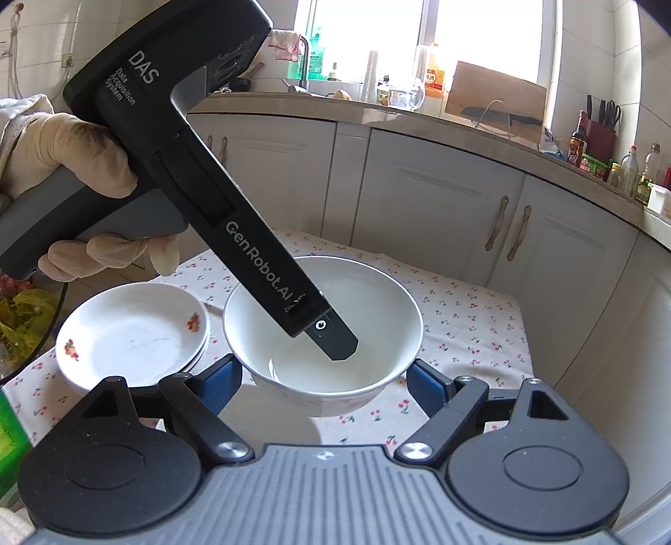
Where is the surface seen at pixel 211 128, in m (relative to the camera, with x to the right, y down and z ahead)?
(-0.341, -0.477, 0.811)

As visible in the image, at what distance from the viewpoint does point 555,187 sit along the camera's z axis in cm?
54.3

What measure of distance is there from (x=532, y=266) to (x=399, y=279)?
40.7 centimetres

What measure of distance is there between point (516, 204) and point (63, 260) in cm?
77.6

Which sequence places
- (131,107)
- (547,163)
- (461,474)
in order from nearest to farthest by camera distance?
(461,474) < (131,107) < (547,163)

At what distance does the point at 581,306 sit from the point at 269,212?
923 mm

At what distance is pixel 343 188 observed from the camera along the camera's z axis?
763 mm

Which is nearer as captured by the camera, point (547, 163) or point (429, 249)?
point (547, 163)

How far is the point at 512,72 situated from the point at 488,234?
2.758 feet

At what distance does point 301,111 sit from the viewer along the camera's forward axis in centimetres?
66.7

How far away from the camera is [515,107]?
0.793 metres

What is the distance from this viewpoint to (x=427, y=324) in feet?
1.391

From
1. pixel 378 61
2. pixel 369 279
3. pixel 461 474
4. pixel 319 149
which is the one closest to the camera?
pixel 461 474

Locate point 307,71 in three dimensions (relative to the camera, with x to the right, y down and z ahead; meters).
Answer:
(-0.068, -0.810, 0.974)

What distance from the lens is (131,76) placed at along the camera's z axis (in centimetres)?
7.6

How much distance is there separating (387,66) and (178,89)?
46.00 inches

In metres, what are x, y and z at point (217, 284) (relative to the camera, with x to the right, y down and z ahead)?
(-0.161, -0.005, 0.450)

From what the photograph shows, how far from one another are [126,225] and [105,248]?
15mm

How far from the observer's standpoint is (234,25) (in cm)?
8.0

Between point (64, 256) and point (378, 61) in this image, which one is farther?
point (378, 61)

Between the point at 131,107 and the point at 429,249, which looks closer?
the point at 131,107

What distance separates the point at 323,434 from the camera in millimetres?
261

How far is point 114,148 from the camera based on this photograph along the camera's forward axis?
91mm
